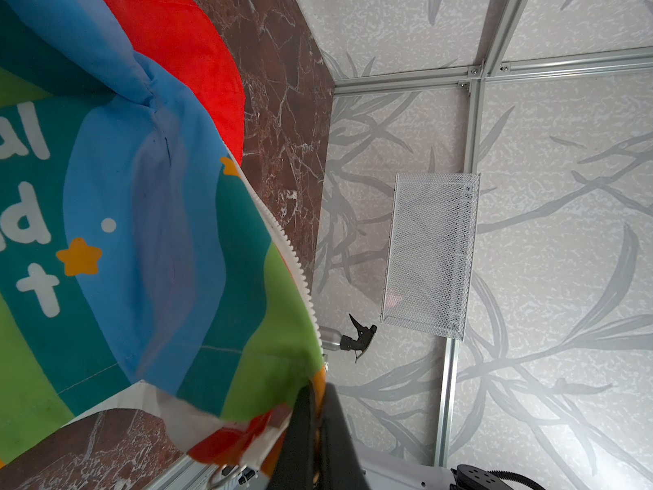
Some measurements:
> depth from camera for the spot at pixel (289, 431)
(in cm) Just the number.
7.2
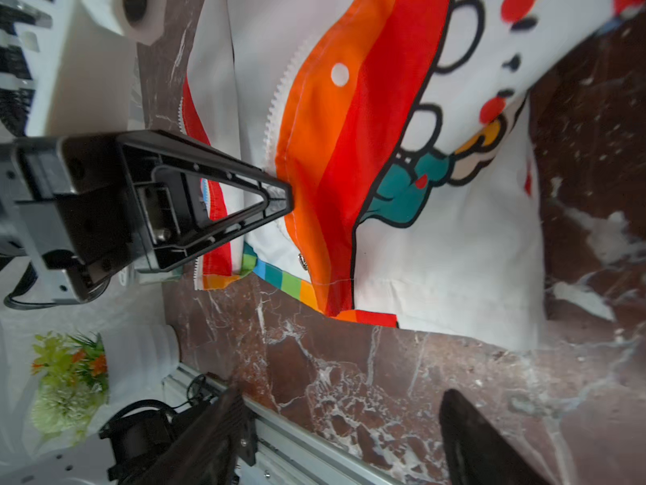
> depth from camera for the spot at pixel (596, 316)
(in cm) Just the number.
13.4
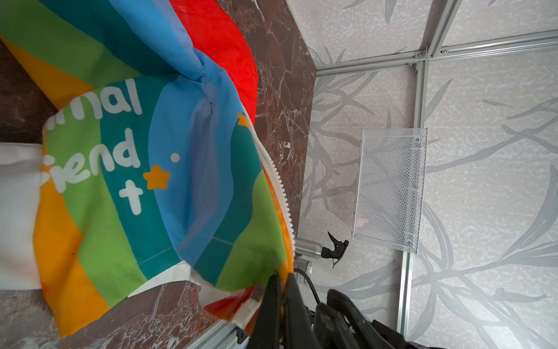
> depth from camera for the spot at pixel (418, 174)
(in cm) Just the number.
63.3
